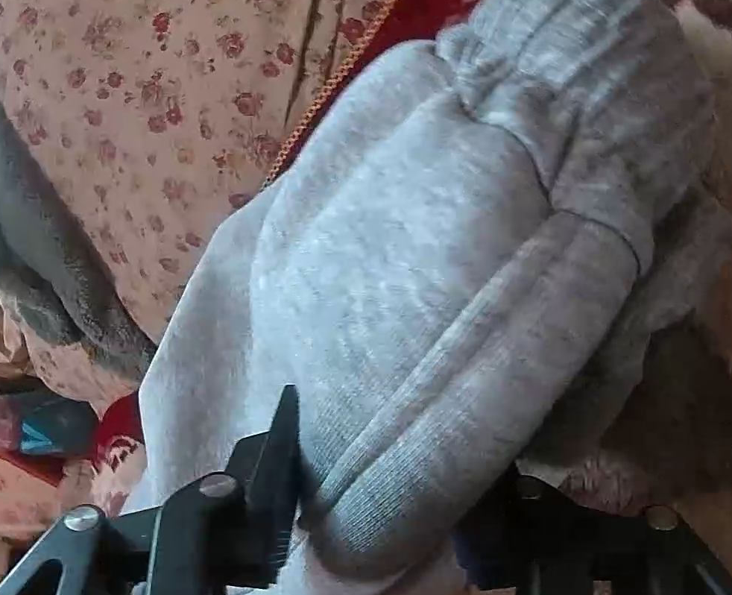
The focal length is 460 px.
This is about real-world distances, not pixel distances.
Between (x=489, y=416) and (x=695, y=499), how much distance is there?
0.238ft

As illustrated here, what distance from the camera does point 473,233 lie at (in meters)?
0.079

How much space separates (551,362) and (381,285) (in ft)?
0.121

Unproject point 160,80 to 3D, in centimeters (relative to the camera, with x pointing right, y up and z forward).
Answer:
(-22.4, 23.3, 42.0)

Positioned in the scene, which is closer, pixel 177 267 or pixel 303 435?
pixel 303 435

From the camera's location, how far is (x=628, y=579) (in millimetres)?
60

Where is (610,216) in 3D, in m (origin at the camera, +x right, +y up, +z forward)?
(0.044, 0.014, 0.073)

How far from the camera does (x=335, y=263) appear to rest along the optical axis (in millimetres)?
105

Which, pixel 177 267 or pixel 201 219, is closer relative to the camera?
pixel 201 219

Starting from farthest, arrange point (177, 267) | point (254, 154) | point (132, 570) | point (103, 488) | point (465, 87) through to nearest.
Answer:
point (103, 488) → point (177, 267) → point (254, 154) → point (465, 87) → point (132, 570)

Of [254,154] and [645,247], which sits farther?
[254,154]

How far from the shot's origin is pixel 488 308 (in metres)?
0.075

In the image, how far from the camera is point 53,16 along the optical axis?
37.0 cm

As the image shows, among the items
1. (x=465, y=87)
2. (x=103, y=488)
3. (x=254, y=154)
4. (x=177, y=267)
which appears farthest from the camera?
(x=103, y=488)

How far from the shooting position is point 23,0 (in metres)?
0.351

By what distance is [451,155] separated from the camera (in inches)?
3.43

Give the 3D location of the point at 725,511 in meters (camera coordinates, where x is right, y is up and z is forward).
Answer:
(0.089, -0.055, 0.078)

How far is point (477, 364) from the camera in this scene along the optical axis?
75 mm

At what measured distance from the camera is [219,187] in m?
0.473

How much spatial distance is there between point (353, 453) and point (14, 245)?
0.806 metres

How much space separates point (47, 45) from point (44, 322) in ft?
1.610

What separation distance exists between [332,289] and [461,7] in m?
0.262
